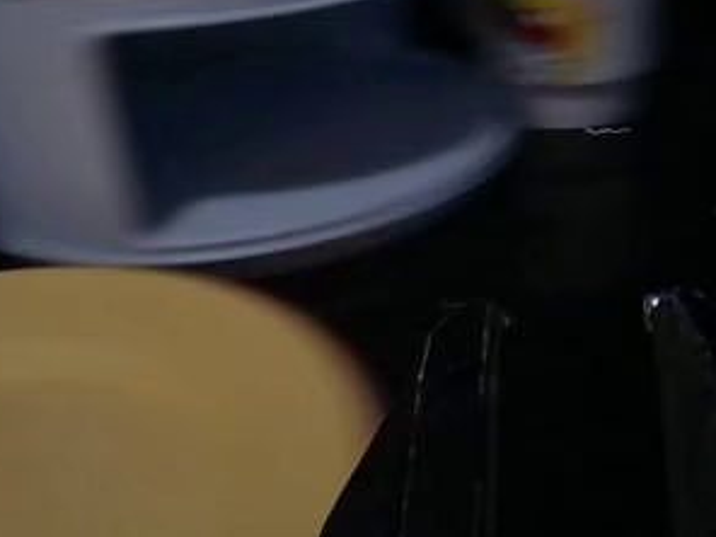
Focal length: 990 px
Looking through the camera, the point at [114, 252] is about 35.0cm away.
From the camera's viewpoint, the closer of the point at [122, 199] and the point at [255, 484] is the point at [255, 484].
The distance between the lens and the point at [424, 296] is 33.6cm.
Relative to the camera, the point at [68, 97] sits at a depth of 32.4cm.
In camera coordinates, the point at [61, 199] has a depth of 34.5cm.
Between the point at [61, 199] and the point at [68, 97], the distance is 3.8cm.
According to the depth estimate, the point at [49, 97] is 32.6cm from the camera.
